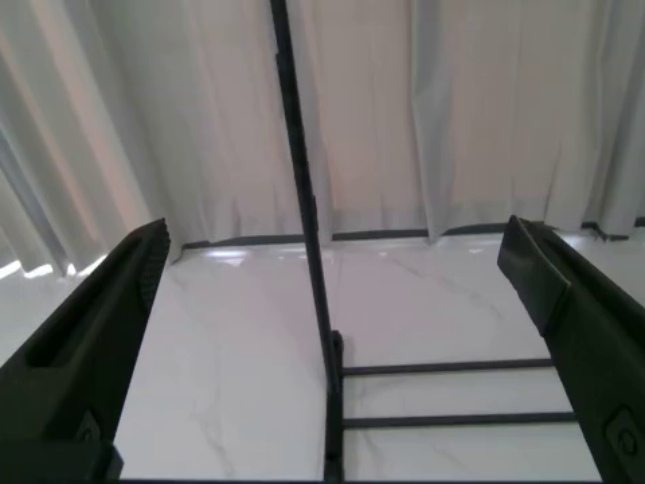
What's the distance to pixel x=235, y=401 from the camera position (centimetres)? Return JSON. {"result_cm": 102.7}
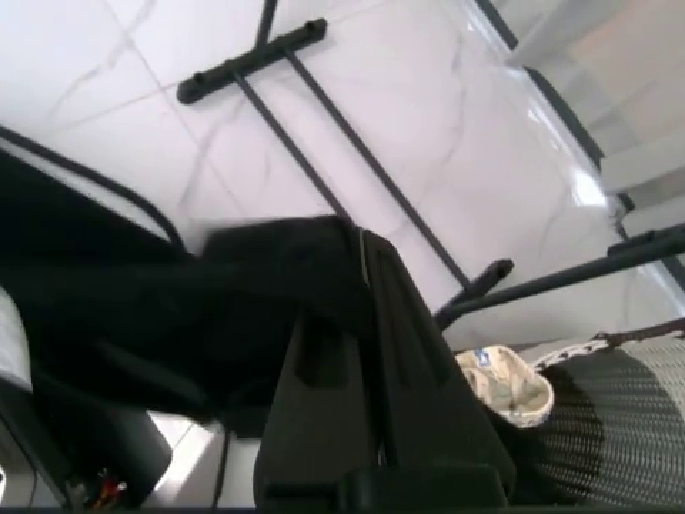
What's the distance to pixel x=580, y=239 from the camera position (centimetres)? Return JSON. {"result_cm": 122.9}
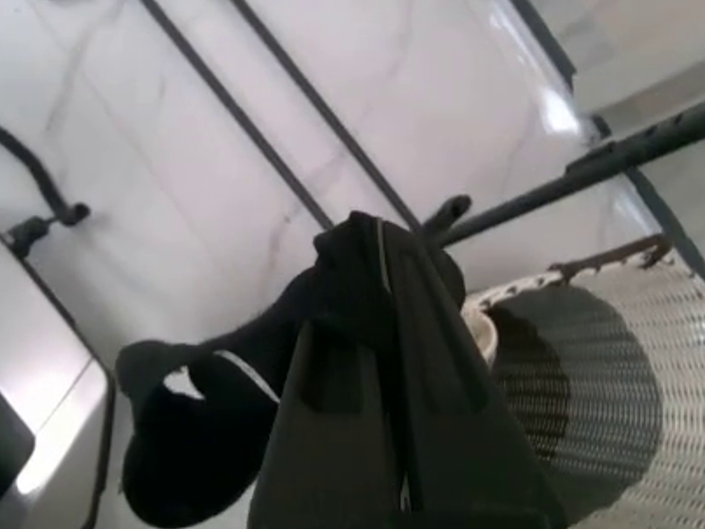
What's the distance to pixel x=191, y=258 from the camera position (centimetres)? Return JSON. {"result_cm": 89.8}
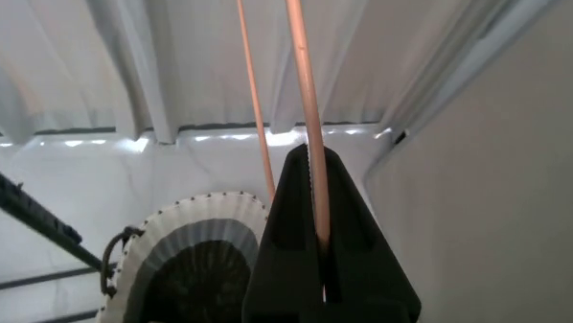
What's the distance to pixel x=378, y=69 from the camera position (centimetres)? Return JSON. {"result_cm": 130.0}
